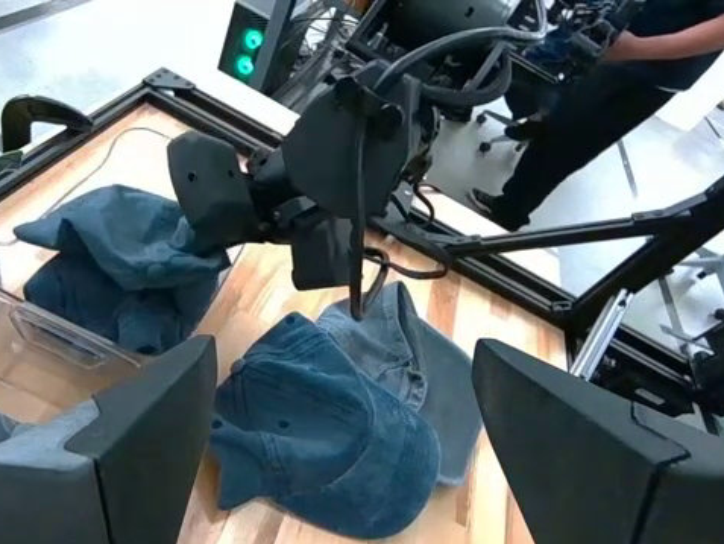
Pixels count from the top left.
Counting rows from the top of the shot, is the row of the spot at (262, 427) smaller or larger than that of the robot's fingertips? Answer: larger
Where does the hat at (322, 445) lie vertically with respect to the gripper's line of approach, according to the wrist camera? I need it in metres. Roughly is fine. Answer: down by 0.23 m
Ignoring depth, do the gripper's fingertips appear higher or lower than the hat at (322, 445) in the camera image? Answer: higher
